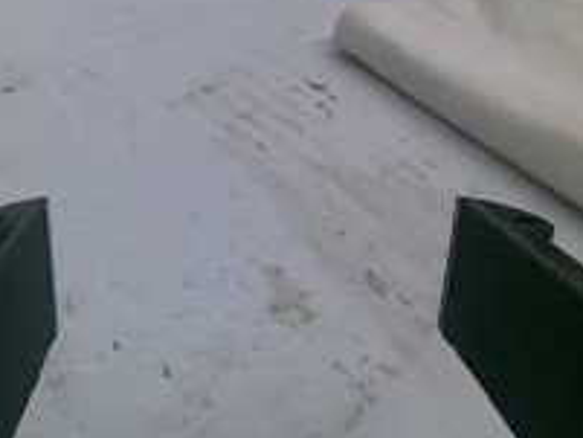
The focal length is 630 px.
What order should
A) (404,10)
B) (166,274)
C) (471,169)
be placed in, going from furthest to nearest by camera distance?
(404,10), (471,169), (166,274)

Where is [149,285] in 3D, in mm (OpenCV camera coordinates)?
(-39, 18, 168)

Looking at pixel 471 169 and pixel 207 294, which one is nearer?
pixel 207 294

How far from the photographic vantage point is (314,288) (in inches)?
7.39

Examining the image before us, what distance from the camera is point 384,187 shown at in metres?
0.235

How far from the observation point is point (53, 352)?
0.472 feet

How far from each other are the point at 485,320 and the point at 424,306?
9.7 centimetres

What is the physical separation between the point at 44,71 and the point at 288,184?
0.098m

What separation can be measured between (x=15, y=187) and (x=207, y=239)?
0.194 feet

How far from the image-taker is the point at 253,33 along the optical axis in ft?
0.951

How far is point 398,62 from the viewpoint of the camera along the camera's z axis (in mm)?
283

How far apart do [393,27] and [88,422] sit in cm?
22.0

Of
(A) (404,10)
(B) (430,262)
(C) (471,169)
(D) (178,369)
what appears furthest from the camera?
(A) (404,10)

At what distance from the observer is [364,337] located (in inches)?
7.10

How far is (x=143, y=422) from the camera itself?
14.0 centimetres

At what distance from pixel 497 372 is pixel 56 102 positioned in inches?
6.69

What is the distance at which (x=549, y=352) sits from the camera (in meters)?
0.087

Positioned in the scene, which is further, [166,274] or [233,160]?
[233,160]

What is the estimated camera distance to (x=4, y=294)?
0.080 m

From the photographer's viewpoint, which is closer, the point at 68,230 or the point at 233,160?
the point at 68,230

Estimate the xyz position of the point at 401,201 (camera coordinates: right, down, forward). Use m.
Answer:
(0.038, -0.006, 0.233)

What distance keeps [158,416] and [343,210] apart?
0.336ft

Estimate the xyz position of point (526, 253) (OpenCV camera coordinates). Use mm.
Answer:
(32, 5, 93)
